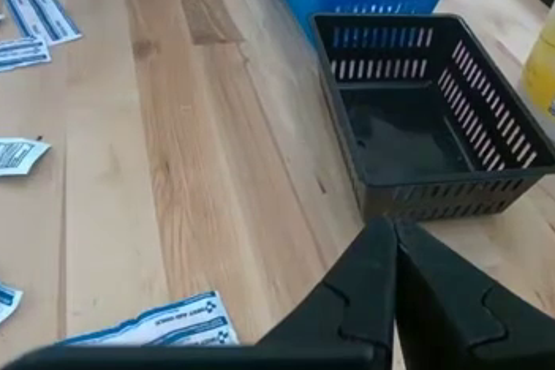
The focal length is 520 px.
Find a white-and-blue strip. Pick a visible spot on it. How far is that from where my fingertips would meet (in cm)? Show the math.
Where the fingertips would meet: at (394, 239), depth ≈ 10.9 cm
White-and-blue strip: at (43, 19), depth ≈ 37.7 cm
Ahead = object depth − fingertip depth = 37.7 − 10.9 = 26.8 cm
Right of the fingertips ≈ -23.2 cm
Down from the fingertips ≈ -11.6 cm
Straight-line distance = √(ahead² + right² + down²) = √(26.8² + (-23.2)² + (-11.6)²) = 37.3 cm
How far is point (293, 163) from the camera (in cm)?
31.0
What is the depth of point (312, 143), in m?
0.33
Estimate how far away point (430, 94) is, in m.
0.38
